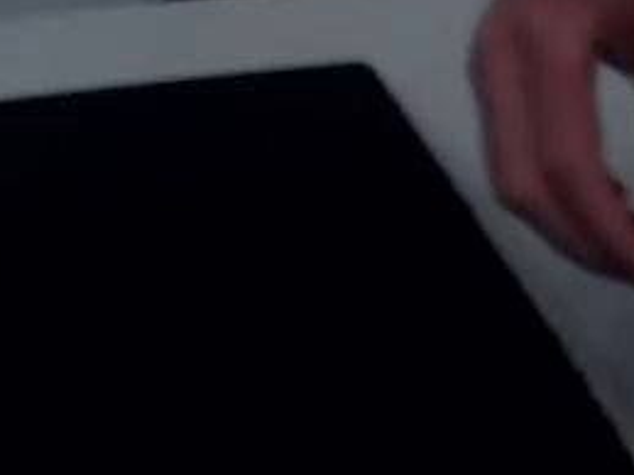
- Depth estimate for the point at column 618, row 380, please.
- 546 mm
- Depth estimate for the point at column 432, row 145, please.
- 815 mm
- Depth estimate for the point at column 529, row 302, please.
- 599 mm
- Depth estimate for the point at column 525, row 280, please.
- 634 mm
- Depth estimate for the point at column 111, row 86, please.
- 913 mm
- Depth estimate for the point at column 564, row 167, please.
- 441 mm
